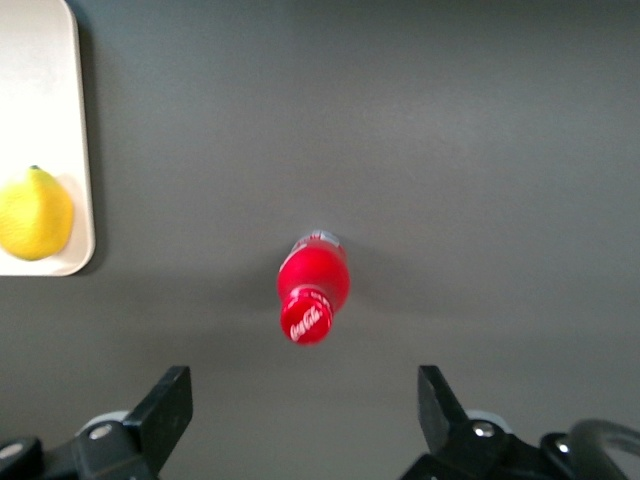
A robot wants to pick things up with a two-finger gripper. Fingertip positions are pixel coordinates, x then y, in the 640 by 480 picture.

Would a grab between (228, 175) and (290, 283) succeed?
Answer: No

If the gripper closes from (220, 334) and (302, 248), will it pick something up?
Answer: No

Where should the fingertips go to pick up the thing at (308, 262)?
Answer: [[266, 284], [353, 297]]

